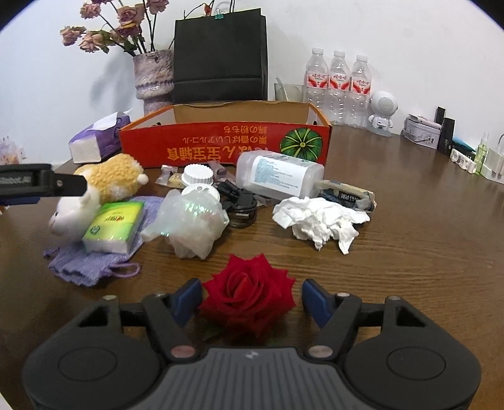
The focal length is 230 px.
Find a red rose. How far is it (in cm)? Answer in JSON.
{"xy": [249, 296], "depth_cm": 12.8}
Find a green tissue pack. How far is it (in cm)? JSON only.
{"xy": [113, 227], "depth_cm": 18.8}
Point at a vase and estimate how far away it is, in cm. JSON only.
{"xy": [154, 79], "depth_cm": 53.2}
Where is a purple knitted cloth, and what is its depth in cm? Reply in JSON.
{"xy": [82, 268], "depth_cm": 15.3}
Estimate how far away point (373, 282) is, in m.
0.170
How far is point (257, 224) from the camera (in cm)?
23.0
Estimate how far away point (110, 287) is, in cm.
16.5
